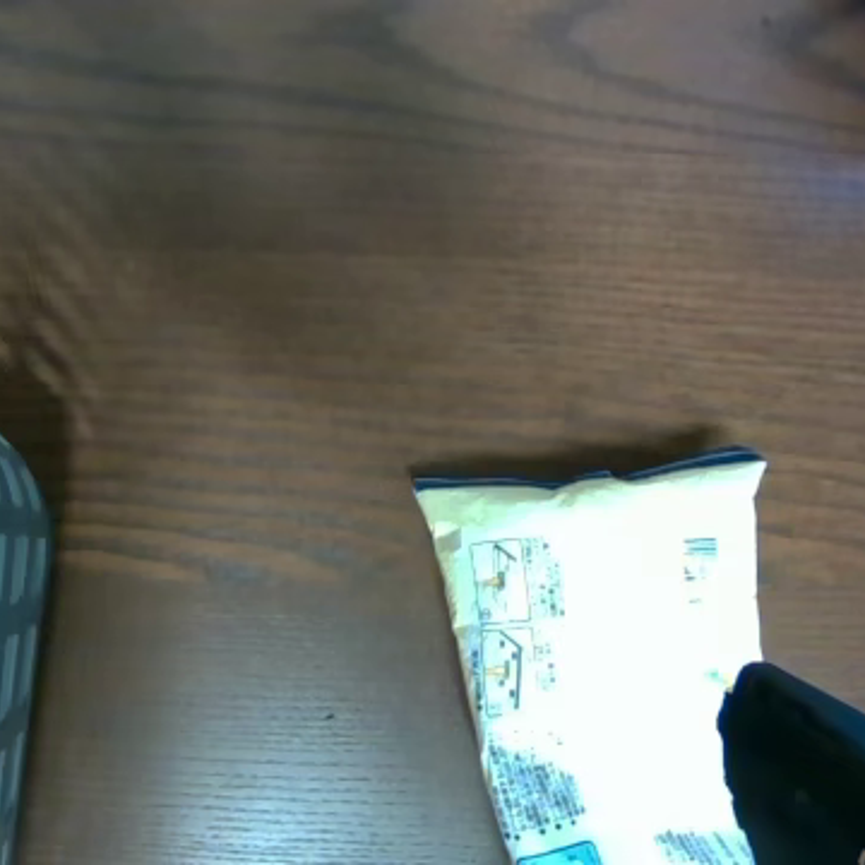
lateral delta fingertips to the packet located at <599, 565>
A: left by 96 mm
B: right by 96 mm

B

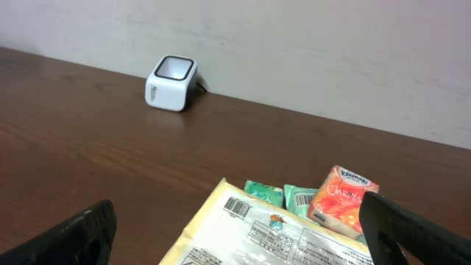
lateral delta fingertips to the orange packet located at <334, 207>
A: right by 102 mm
B: left by 102 mm

A

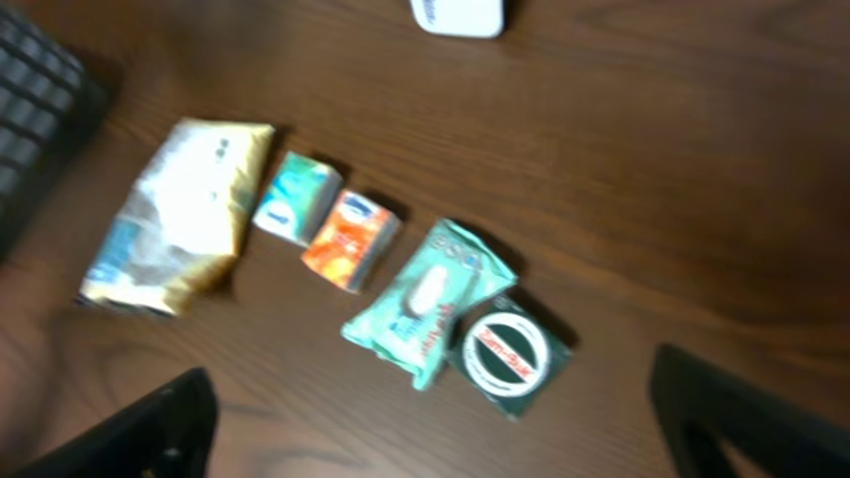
lateral delta fingertips to the teal packet located at <456, 274>
A: left by 24 mm
B: right by 24 mm

B

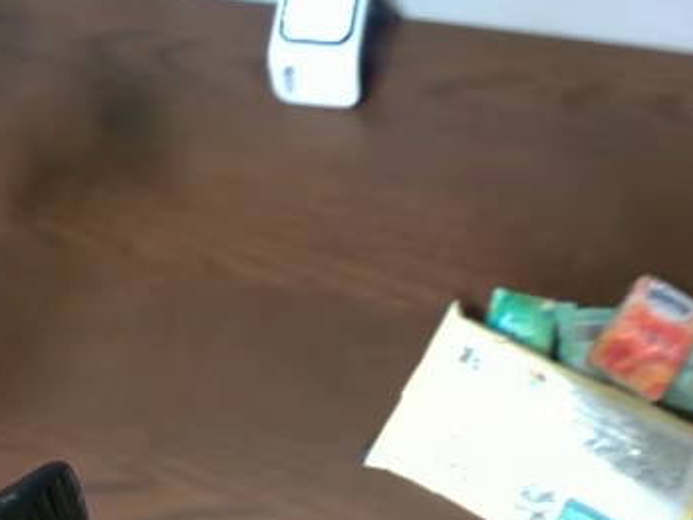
lateral delta fingertips to the orange packet located at <644, 348>
A: left by 163 mm
B: right by 163 mm

B

